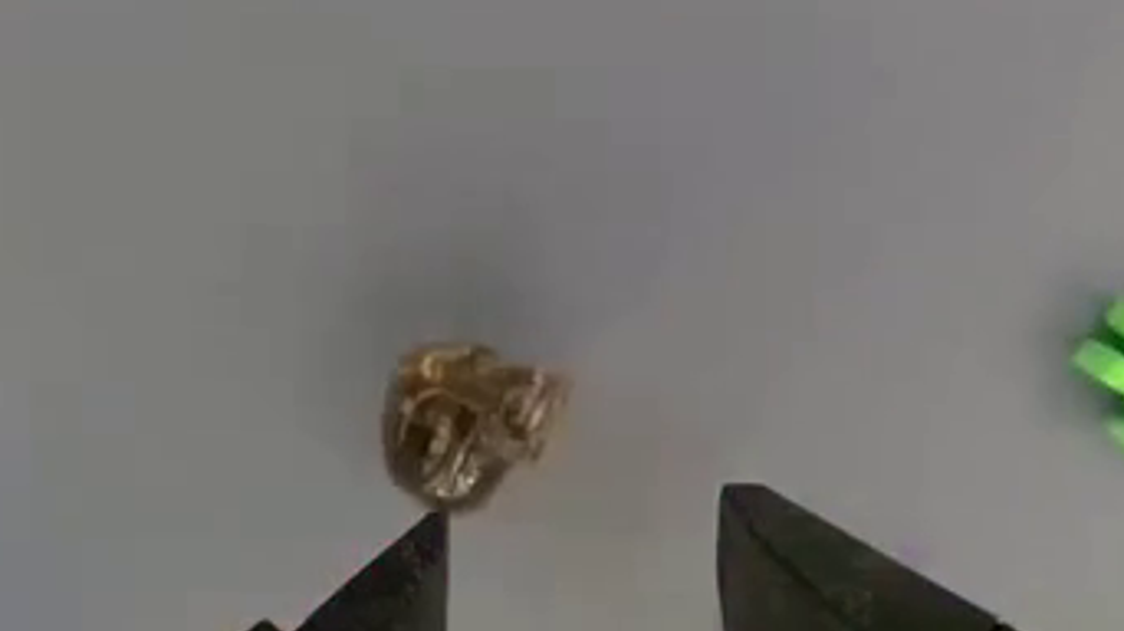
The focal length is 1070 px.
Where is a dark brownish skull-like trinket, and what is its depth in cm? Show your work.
Location: (474, 405)
Edge pixels: (388, 400), (535, 456)
Size in the image = sqrt((535 - 388)^2 + (456 - 400)^2) = 157 px
True size ≈ 2.1 cm
Distance from the camera = focal length * true size / size in the image = 1070 * 2.1 / 157 = 14.3 cm
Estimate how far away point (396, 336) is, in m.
0.14
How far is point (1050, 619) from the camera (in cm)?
16.0
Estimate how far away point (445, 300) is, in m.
0.14
